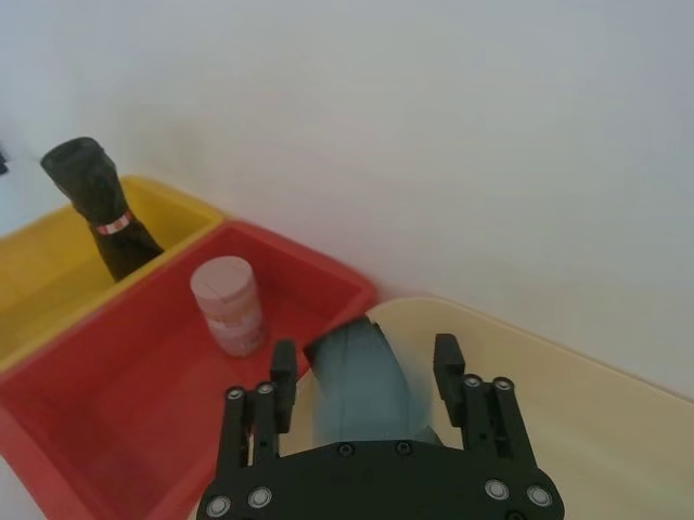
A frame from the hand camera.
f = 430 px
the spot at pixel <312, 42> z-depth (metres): 0.261
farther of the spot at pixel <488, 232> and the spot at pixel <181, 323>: spot at pixel <181, 323>
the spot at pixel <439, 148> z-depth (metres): 0.253
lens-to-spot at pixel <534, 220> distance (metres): 0.243
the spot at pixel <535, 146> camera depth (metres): 0.219
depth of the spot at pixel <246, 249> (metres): 0.417
